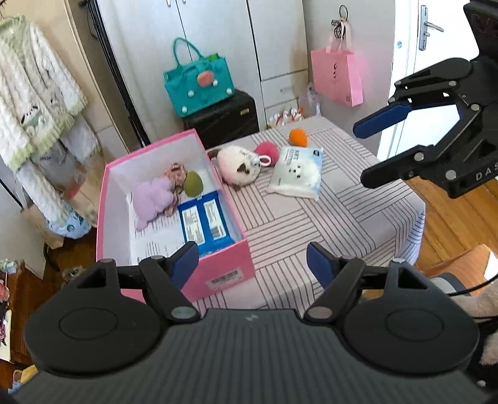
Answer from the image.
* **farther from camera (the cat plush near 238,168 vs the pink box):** The cat plush.
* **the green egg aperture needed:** 37 millimeters.
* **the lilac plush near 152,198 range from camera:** 383 millimeters.
